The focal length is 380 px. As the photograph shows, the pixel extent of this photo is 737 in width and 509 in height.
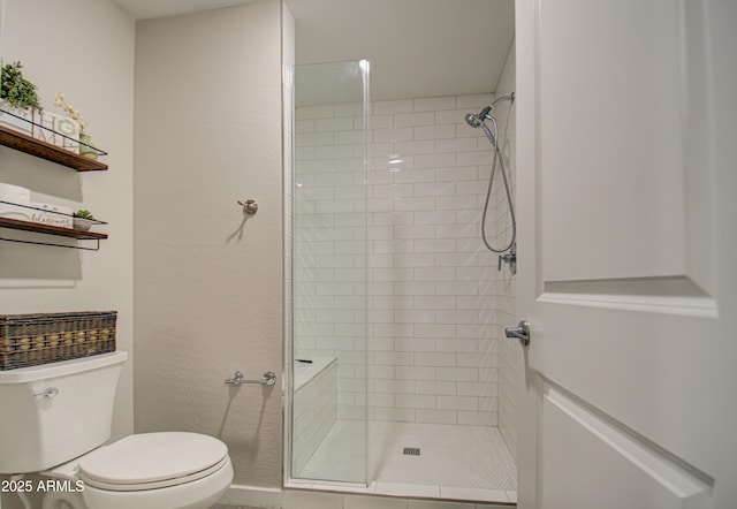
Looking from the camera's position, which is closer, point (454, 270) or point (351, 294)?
point (351, 294)

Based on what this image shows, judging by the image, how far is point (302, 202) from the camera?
2076 millimetres

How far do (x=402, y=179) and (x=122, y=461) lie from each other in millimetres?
2433

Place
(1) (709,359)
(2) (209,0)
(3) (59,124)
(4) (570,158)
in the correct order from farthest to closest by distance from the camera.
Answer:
(2) (209,0), (3) (59,124), (4) (570,158), (1) (709,359)

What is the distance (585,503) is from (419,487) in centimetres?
141

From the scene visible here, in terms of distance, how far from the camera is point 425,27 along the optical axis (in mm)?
2193

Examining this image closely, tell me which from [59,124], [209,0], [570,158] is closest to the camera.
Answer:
[570,158]

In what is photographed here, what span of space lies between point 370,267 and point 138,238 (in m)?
1.61

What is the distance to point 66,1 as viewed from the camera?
1747 millimetres

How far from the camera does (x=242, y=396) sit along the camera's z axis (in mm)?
1955

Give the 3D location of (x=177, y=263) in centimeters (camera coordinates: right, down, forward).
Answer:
(-103, 5, 206)

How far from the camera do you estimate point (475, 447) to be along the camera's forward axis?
2.45 metres

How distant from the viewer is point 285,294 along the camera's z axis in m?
1.95

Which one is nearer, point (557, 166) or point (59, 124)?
point (557, 166)

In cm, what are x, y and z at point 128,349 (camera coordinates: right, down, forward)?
(-131, 52, 206)

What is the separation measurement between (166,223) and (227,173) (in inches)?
17.5

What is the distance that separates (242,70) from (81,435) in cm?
184

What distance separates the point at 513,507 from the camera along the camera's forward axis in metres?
1.75

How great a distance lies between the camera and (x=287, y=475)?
1.91 metres

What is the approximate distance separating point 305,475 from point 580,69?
2.06 meters

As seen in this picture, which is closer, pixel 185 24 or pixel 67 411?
pixel 67 411

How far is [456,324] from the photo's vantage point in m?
2.92

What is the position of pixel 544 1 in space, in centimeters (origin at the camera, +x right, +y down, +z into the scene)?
(42, -60, 90)
